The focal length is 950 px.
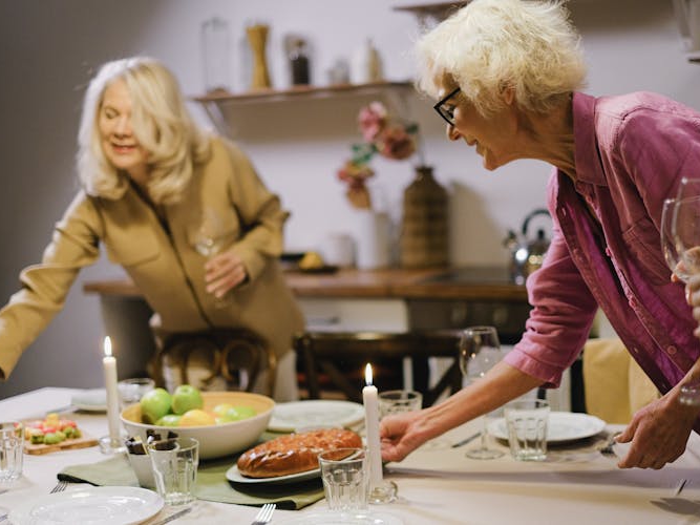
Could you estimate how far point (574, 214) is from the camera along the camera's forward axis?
161cm

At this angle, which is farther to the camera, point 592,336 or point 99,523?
point 592,336

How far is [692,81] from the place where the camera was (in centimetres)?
342

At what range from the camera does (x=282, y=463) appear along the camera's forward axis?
5.01ft

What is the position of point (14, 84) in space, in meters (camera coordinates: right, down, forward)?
(-1.68, -0.89, 4.74)

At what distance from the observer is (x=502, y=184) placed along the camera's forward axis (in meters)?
3.79

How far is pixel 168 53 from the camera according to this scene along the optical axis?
437 cm

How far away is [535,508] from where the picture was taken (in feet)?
4.58

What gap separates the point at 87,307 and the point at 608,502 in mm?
3724

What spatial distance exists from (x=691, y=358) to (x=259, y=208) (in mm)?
1592

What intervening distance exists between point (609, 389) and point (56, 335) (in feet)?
11.0

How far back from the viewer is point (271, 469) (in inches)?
60.2

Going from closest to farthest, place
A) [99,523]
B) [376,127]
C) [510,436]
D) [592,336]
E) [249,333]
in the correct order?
[99,523] → [510,436] → [249,333] → [592,336] → [376,127]

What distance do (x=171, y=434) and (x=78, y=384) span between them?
3342 mm

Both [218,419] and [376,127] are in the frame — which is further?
[376,127]

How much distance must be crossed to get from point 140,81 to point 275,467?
141cm

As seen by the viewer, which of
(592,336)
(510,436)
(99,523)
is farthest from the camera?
(592,336)

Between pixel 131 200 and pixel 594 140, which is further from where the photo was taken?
pixel 131 200

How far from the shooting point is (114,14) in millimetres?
4440

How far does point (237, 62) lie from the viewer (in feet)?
13.7

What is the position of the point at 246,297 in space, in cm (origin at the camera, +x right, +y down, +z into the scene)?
(-31, 10, 278)

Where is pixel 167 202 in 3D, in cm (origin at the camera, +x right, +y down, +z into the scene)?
(-51, -17, 263)

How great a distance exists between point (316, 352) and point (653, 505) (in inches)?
42.3
